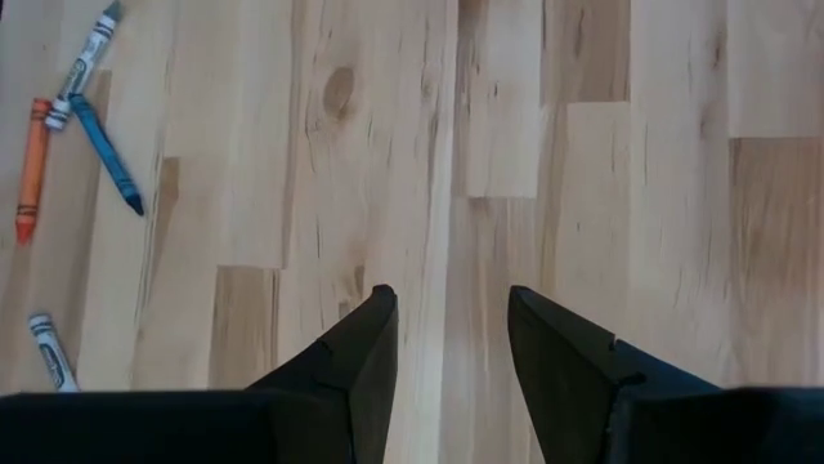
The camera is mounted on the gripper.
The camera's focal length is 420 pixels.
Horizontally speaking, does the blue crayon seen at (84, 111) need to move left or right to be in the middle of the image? Right
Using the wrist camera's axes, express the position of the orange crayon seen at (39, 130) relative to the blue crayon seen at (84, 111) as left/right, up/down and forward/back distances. Left 3.2 centimetres; down 1.1 centimetres; forward 0.4 centimetres
